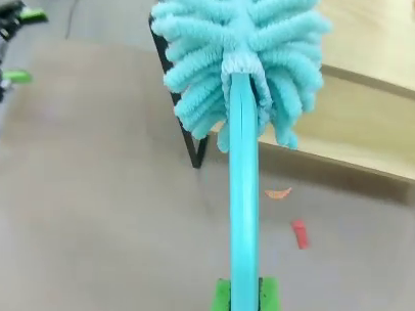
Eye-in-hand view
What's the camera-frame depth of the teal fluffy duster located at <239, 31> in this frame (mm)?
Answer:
121 mm
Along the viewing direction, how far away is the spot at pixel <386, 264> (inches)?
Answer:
20.9 in
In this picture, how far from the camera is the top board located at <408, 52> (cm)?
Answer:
26.7 cm
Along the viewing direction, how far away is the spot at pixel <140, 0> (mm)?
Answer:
1836 mm
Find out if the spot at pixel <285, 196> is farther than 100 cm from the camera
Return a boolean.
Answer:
false
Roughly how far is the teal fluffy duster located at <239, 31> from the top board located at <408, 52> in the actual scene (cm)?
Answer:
21.7 cm
